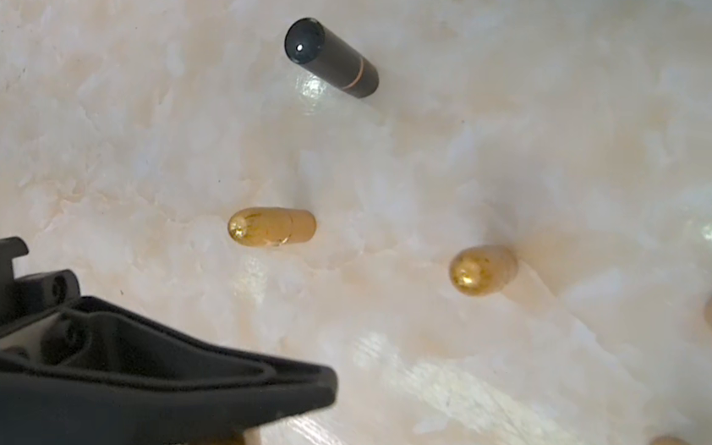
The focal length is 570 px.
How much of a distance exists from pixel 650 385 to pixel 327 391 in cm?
20.7

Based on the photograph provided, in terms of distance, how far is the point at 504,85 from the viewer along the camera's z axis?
0.298 metres

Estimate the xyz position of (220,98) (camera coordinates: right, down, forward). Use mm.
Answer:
(-88, -75, 354)

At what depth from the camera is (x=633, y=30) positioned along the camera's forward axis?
0.924 ft

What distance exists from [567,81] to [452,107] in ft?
0.164

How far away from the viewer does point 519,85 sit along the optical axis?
296 mm

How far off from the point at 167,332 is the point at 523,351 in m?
0.201

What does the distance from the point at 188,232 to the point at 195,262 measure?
19 millimetres

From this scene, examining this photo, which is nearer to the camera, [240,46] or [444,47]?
[444,47]

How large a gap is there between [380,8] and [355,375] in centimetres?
18.7

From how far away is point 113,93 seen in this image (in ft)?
1.265

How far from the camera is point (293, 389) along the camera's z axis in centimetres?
10.8

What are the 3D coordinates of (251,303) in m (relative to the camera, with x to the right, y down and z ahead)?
(-0.065, 0.045, 0.343)

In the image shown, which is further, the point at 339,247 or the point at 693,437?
the point at 339,247

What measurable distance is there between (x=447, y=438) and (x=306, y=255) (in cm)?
11.0

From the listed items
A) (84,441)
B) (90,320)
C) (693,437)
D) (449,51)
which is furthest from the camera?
(449,51)

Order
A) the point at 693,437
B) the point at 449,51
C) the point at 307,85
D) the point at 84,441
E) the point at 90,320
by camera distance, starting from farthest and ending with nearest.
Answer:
the point at 307,85 > the point at 449,51 > the point at 693,437 > the point at 90,320 > the point at 84,441

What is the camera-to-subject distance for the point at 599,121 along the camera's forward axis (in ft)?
0.935

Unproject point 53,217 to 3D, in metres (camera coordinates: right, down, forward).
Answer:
(-0.236, -0.003, 0.405)

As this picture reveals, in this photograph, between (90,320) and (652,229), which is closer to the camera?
(90,320)

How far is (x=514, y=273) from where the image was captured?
28.9 centimetres

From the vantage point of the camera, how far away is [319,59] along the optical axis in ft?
0.805

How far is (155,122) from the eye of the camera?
0.372 m
